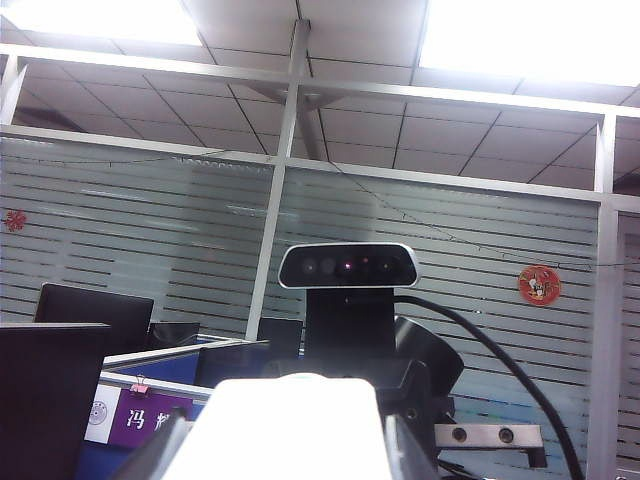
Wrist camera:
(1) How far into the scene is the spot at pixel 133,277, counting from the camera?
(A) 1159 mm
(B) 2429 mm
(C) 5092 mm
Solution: (A)
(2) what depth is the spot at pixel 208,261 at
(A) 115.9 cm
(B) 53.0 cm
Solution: (A)
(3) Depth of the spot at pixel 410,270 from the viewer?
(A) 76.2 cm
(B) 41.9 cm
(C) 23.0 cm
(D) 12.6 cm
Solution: (C)
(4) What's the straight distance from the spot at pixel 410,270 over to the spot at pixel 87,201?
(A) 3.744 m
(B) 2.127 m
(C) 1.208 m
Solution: (C)
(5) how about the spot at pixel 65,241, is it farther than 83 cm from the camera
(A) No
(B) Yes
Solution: (B)
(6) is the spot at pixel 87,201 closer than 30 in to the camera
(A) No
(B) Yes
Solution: (A)
